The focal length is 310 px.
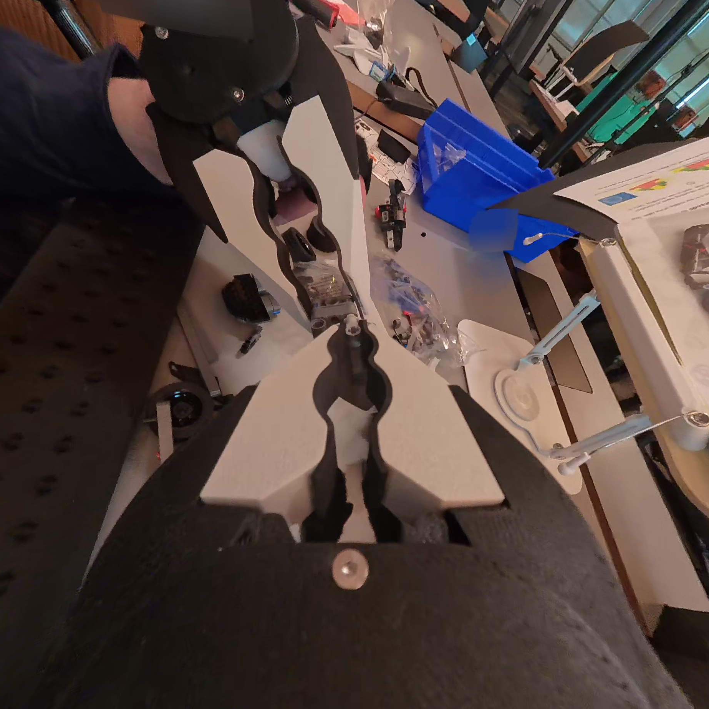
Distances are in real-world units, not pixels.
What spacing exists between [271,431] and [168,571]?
0.109 feet

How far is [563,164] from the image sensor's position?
2.147 metres

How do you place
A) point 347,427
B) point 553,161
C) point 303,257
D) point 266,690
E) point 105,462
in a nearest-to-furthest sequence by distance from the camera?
point 266,690
point 105,462
point 347,427
point 303,257
point 553,161

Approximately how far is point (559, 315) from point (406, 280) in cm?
38.3

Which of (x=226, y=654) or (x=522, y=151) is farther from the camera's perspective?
(x=522, y=151)

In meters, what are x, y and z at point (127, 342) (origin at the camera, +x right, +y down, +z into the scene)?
(-0.161, -0.009, 0.219)

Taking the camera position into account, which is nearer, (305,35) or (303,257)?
(305,35)

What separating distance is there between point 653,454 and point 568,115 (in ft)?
7.620

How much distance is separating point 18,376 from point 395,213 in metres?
0.430

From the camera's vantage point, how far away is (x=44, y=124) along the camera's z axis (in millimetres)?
231

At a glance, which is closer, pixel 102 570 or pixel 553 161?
pixel 102 570

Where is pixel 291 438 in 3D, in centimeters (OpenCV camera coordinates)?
(-1.6, 2.1, 7.7)

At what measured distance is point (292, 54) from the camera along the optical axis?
137mm

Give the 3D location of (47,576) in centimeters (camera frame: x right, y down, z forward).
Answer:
(-15.4, 11.1, 15.4)

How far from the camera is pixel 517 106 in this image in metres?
4.086

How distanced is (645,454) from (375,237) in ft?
4.048

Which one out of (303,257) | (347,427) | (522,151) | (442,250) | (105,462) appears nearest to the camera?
(105,462)

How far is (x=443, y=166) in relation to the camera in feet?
1.931

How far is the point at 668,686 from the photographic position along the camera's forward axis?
0.042m

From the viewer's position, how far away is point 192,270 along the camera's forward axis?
294 mm

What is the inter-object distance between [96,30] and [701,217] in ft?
2.597

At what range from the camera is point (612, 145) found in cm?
184.8

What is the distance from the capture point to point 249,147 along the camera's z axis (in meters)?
0.164
